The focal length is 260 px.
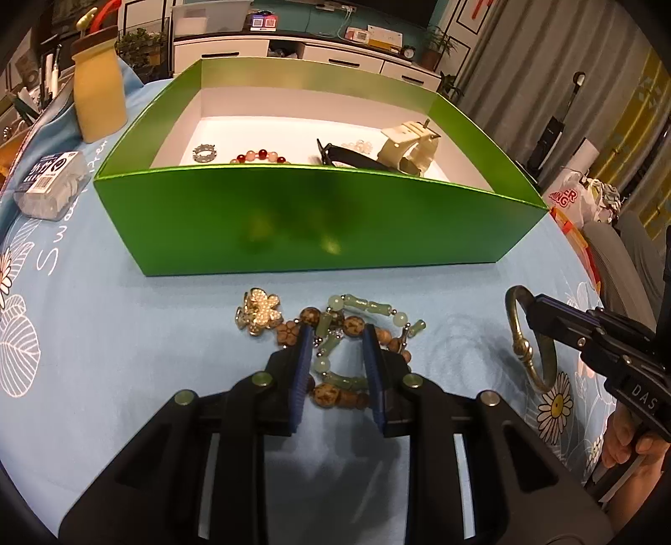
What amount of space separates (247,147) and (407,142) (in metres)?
0.137

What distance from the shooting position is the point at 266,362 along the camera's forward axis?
0.117 meters

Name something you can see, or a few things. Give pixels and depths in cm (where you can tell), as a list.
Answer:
- gold flower brooch [258,312]: 11.8 cm
- clear plastic pack [52,184]
- small ring [204,152]
- brass bangle [524,345]
- cream watch [413,146]
- black strap [347,157]: 19.9 cm

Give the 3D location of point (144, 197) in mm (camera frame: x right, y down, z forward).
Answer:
(-75, -27, 79)

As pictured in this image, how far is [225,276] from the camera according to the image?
0.446 ft

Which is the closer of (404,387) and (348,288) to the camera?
(404,387)

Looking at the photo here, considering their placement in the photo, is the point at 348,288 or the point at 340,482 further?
the point at 348,288

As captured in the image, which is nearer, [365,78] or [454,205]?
[454,205]

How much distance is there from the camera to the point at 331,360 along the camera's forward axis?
12.4 centimetres

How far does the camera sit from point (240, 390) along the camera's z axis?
0.235 feet

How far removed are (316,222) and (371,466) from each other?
12.2 centimetres

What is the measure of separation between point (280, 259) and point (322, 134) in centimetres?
17.4

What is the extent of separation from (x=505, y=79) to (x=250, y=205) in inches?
107.88

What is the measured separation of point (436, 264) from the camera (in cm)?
18.2

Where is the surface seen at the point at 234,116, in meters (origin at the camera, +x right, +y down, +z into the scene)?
(-0.111, -0.164, 0.233)

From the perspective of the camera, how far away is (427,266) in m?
0.178

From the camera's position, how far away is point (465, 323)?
15.9 centimetres

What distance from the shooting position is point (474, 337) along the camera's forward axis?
154 mm
